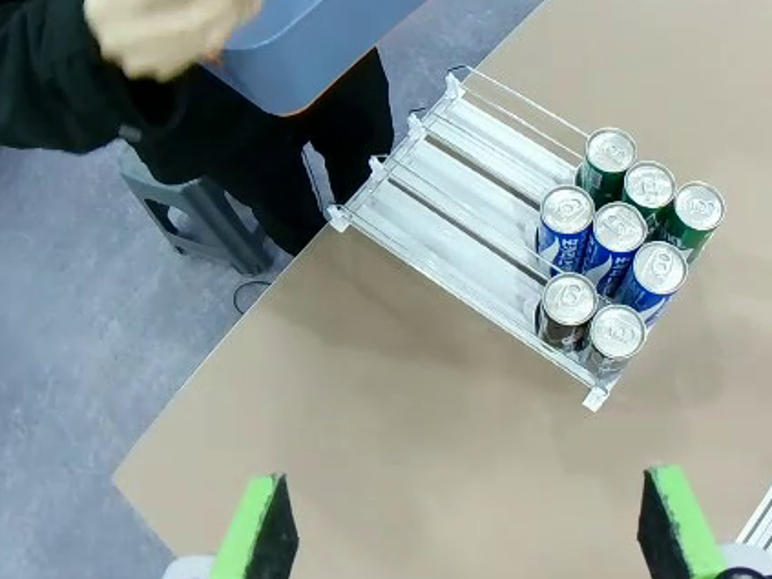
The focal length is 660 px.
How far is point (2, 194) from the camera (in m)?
1.867
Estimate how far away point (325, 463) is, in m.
0.684
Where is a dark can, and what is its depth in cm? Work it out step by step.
Location: (568, 302)
Edges: (541, 302), (590, 318)
Span in the image = sqrt((590 - 541)**2 + (318 - 302)**2) = 52 px
Actual span ~ 4.7 cm
Distance from the camera = focal length * actual span / span in the image = 660 * 4.7 / 52 = 59.7 cm
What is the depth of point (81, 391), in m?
1.626
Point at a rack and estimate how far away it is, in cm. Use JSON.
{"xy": [451, 201], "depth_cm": 77.4}
